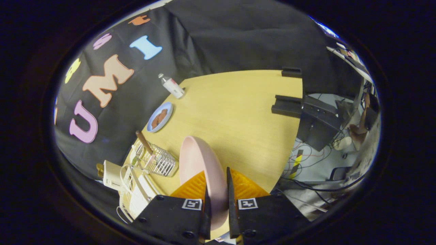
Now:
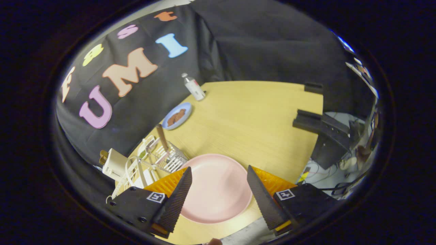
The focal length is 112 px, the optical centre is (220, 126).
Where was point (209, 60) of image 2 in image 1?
[186, 56]
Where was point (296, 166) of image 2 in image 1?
[280, 153]
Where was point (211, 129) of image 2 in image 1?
[193, 126]
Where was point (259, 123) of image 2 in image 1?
[238, 114]
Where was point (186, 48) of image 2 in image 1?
[160, 48]
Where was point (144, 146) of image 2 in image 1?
[135, 153]
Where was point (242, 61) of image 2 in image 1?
[218, 53]
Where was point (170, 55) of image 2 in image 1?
[145, 57]
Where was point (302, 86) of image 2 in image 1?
[279, 72]
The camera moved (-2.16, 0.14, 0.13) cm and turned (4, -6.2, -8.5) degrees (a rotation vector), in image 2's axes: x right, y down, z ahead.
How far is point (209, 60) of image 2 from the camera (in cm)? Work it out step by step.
Match in image 1: (186, 56)
Lens distortion: too large to triangulate
Depth by eye ~ 86.0 cm
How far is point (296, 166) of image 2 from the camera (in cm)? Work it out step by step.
Match in image 1: (280, 153)
Lens distortion: too large to triangulate
Depth by eye ~ 16.3 cm
